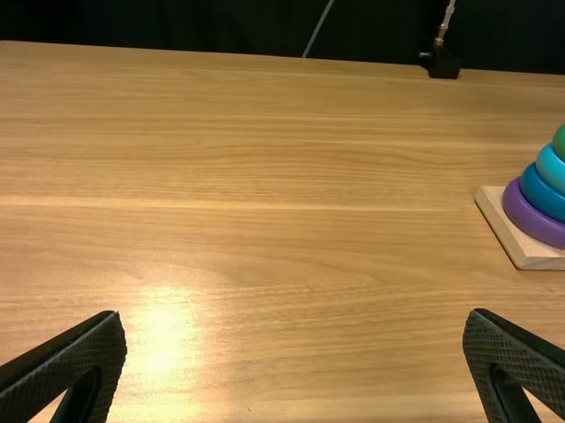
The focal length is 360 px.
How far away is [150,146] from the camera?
1.207 ft

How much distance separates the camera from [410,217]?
1.032 ft

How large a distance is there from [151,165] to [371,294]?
0.765 feet

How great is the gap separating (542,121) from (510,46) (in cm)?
20.3

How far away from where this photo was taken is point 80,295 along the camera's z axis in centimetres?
23.9

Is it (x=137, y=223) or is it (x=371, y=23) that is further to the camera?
(x=371, y=23)

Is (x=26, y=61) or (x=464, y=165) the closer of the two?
(x=464, y=165)

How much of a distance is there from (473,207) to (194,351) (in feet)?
0.89

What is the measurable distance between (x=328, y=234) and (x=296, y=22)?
0.41 meters

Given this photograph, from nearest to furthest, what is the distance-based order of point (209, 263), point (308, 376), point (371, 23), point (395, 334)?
1. point (308, 376)
2. point (395, 334)
3. point (209, 263)
4. point (371, 23)

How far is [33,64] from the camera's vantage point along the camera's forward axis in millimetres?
492

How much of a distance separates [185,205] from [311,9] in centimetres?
40.7

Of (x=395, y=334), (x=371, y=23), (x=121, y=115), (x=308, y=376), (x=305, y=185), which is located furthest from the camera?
(x=371, y=23)

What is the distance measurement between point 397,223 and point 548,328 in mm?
128

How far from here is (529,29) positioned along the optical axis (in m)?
0.58

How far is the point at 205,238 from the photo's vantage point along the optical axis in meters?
0.28

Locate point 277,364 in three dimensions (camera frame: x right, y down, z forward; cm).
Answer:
(-0.3, 9.0, 21.3)

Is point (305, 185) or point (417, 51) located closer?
point (305, 185)

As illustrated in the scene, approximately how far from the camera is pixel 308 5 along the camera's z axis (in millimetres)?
543

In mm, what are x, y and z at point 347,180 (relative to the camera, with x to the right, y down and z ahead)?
(63, -30, 348)

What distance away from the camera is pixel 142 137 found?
0.38 meters

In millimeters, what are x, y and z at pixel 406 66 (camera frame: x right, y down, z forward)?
(202, -236, 576)

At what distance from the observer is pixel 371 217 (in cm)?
31.1
